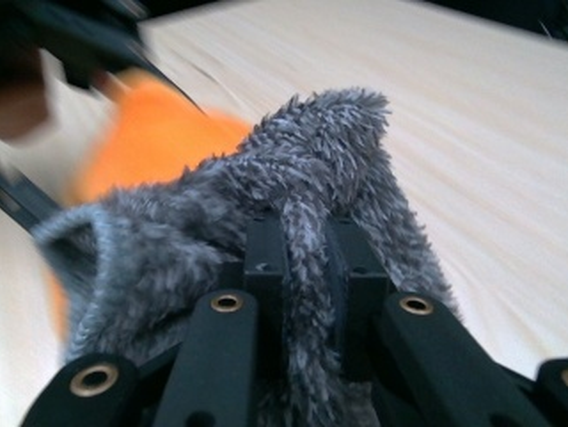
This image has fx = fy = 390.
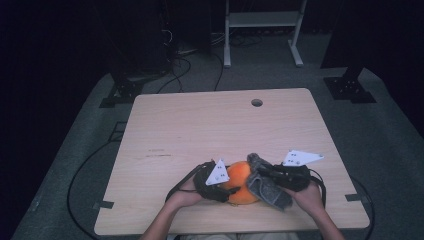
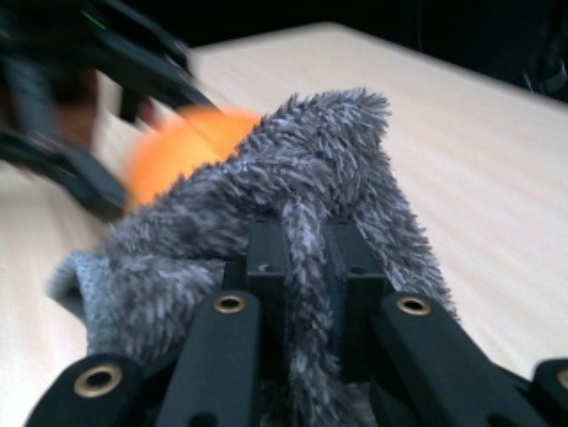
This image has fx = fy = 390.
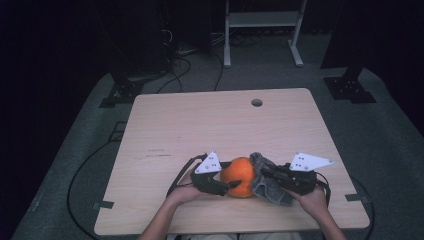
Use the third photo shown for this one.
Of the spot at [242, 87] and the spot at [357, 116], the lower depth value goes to the spot at [357, 116].
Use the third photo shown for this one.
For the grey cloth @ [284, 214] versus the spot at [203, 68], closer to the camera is the grey cloth @ [284, 214].
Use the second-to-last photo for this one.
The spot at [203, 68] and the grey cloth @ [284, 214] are 48.4 cm apart.
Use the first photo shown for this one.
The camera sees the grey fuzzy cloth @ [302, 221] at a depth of 8.8 cm.
